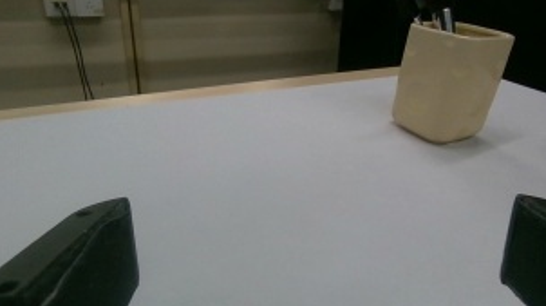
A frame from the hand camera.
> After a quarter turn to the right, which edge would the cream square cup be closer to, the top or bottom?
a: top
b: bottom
b
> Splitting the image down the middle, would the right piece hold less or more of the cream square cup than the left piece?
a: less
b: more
b
